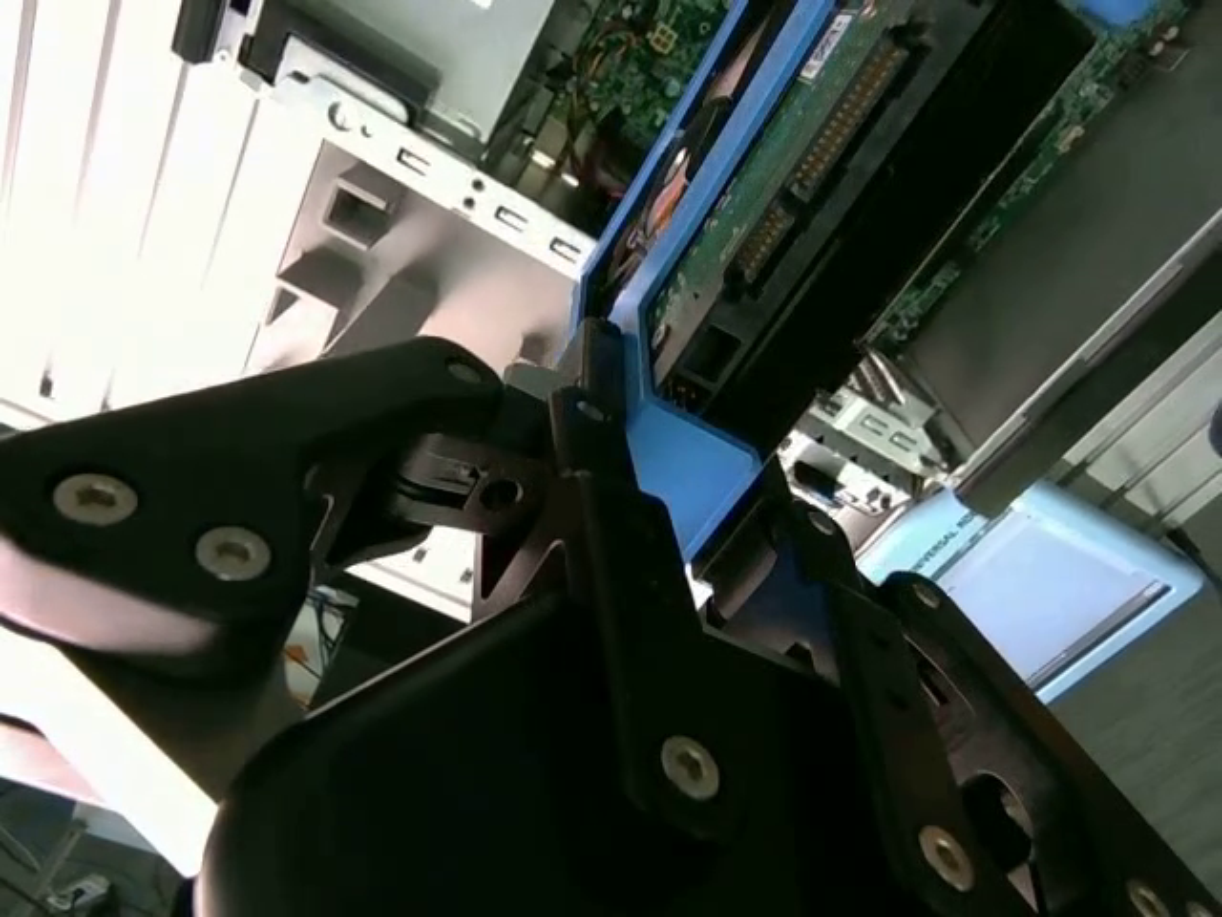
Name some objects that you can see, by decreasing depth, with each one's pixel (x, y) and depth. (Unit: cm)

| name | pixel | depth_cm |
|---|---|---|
| light blue plastic device | [1058, 585] | 52.9 |
| green circuit board | [636, 60] | 37.5 |
| green circuit board | [1117, 58] | 36.4 |
| open metal computer chassis | [1087, 298] | 30.5 |
| green circuit board | [854, 60] | 11.4 |

